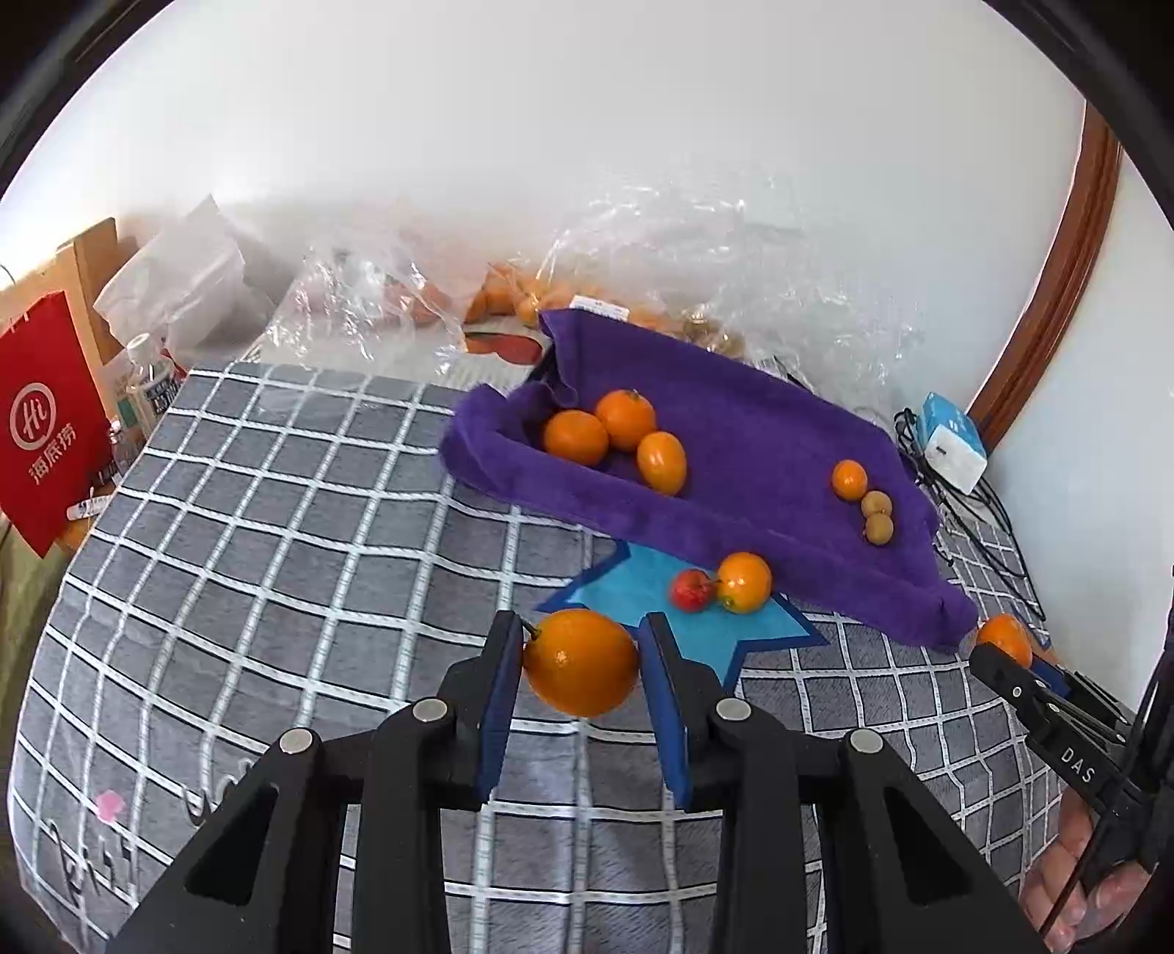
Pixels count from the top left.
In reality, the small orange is 27mm wide.
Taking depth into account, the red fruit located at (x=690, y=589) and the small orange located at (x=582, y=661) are 143mm apart.
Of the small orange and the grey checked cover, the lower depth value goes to the small orange.
